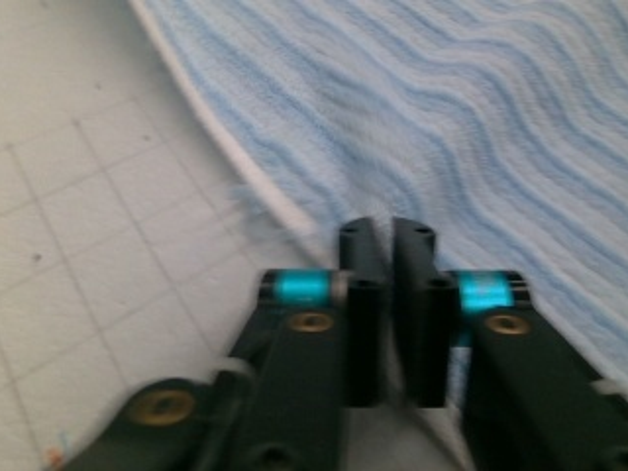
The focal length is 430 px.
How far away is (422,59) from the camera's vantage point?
0.162 metres

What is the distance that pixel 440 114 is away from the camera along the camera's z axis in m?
0.145

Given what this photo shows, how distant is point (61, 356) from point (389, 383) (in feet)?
0.252

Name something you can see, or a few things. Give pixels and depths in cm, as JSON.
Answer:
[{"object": "white hem", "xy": [222, 148], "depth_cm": 13.8}]

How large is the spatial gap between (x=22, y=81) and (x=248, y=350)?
141mm

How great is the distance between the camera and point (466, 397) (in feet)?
0.236

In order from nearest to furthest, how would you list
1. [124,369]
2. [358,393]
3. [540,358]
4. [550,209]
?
[540,358], [358,393], [124,369], [550,209]

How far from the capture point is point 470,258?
10.3 centimetres

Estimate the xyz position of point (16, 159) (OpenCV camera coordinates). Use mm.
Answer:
(-90, -23, 135)

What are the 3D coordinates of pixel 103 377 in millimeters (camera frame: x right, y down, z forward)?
(-49, 33, 102)

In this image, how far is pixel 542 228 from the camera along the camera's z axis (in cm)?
12.5

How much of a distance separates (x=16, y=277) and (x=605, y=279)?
0.161 m

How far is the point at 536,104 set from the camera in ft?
0.500

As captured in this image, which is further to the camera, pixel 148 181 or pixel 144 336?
pixel 148 181

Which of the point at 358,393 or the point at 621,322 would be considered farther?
the point at 621,322

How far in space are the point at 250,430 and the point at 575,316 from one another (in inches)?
3.91

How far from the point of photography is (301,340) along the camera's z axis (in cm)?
6.5

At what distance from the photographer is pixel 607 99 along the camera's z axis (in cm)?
15.7
